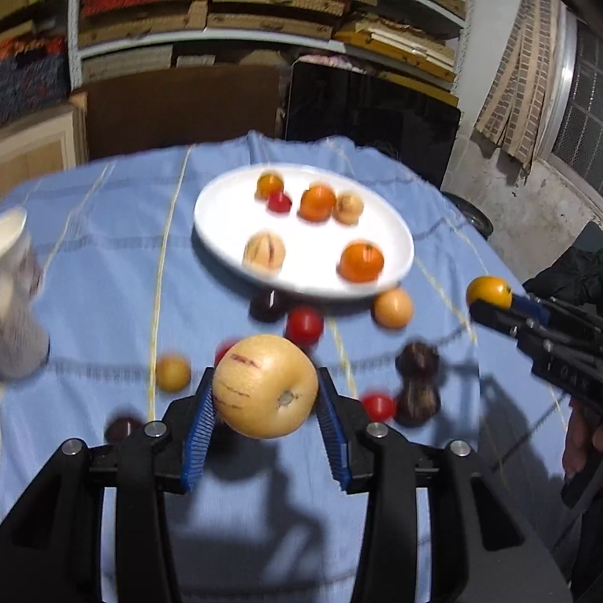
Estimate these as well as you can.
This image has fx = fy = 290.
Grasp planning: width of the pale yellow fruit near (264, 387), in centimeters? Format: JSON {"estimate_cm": 3.9}
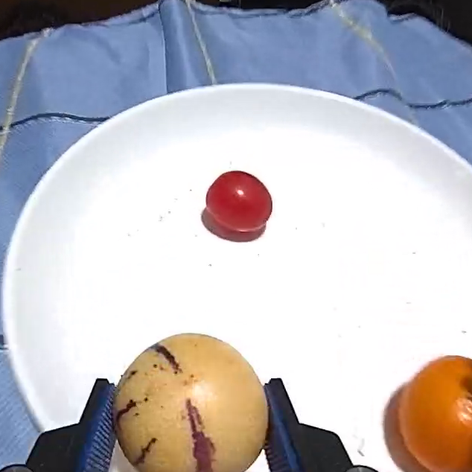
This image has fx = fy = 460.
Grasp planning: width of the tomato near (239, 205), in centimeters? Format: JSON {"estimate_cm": 3.2}
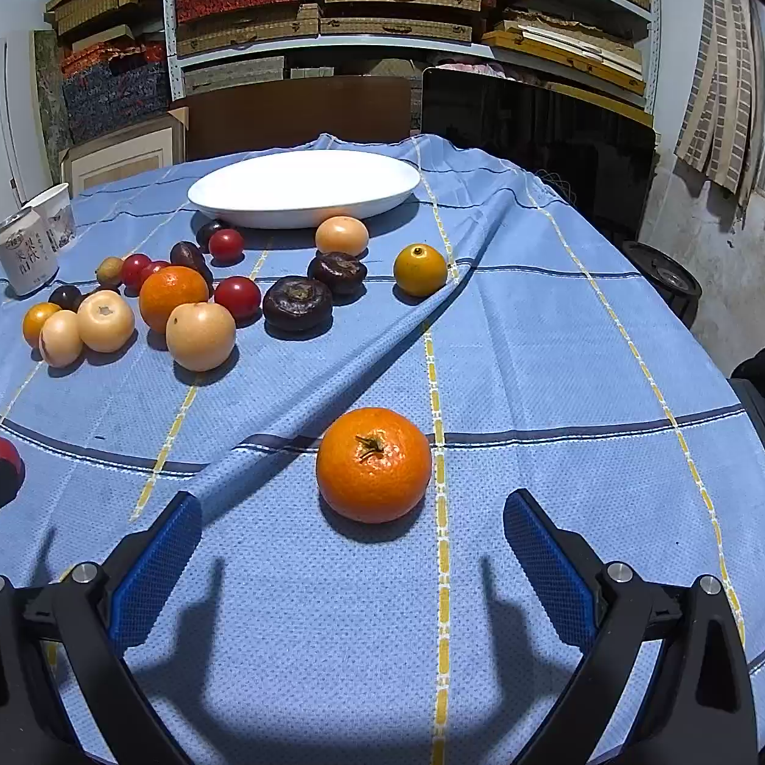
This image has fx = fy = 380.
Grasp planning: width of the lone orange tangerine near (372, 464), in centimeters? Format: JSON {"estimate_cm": 4.2}
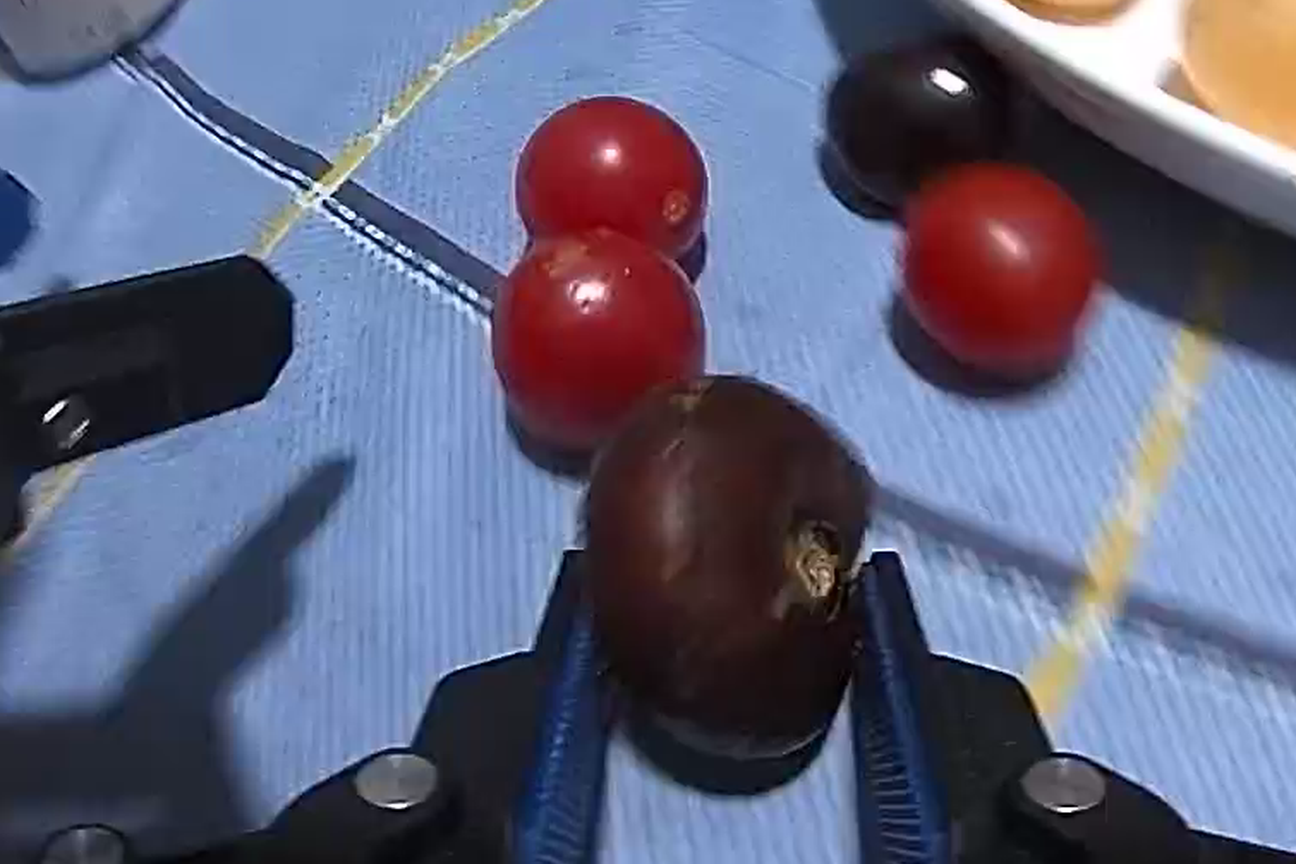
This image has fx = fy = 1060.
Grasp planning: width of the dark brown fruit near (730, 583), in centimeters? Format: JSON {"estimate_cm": 2.8}
